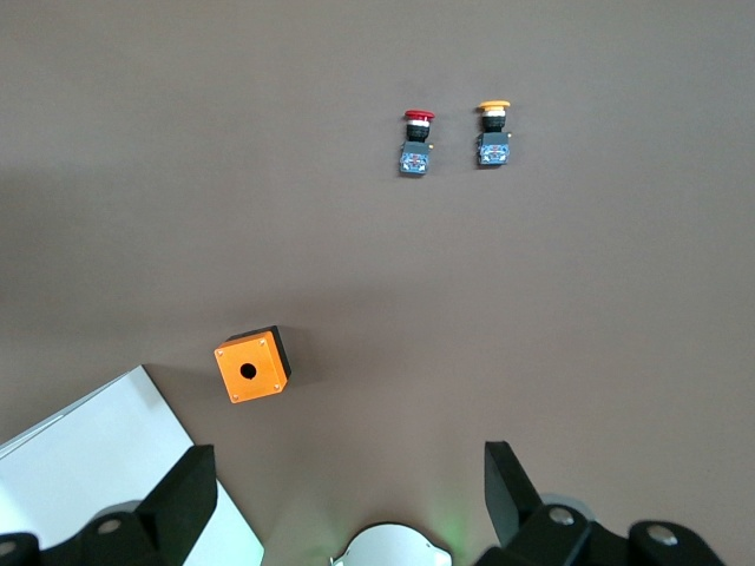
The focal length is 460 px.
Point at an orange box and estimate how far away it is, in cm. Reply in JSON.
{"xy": [253, 362], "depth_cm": 59.4}
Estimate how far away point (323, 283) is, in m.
0.638
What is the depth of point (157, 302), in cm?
64.8
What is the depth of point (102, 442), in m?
0.519
